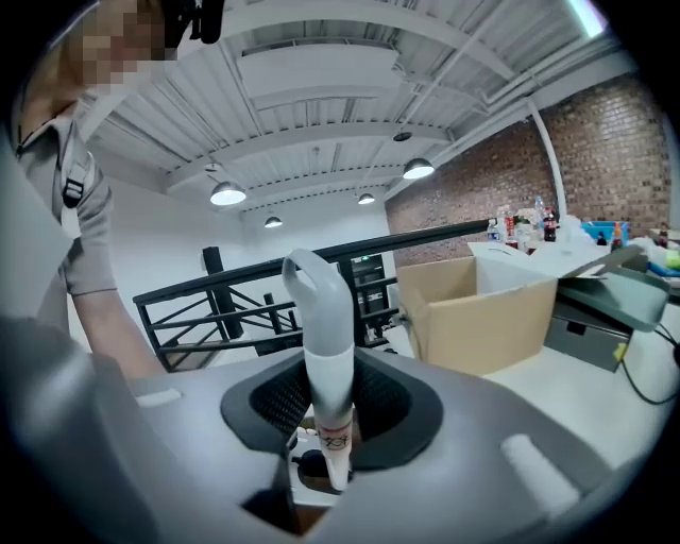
What is the depth value of the spot at pixel (428, 237)? Measure in m.
around 0.81 meters
Which is the more faraway one, the spot at pixel (463, 337) or the spot at pixel (386, 298)?
the spot at pixel (386, 298)
Does the spot at pixel (245, 332) appear deeper in the image than the spot at pixel (361, 261)? Return a boolean.
false
Estimate the true distance between the spot at pixel (428, 237) and the spot at pixel (463, 337). Measure in m.
around 0.79 meters
What's the depth to the spot at pixel (372, 275)? Measure in m.
around 6.47 meters
Tell me the distance from the camera to the spot at pixel (269, 254). Measure in m.
around 5.64 meters
